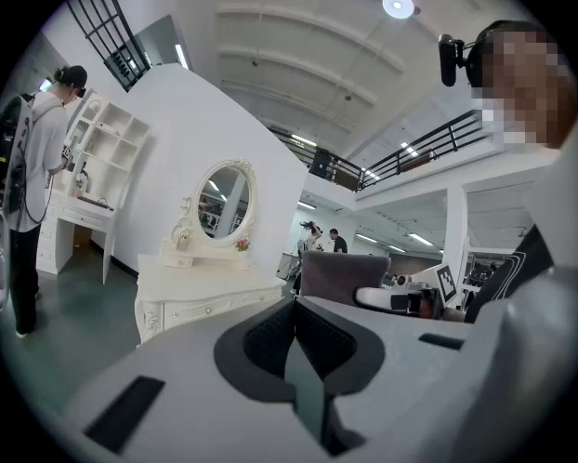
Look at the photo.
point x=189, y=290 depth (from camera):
53 cm
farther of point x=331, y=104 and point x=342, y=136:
point x=342, y=136
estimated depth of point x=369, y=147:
430 cm
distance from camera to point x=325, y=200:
353 cm
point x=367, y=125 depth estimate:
375 cm
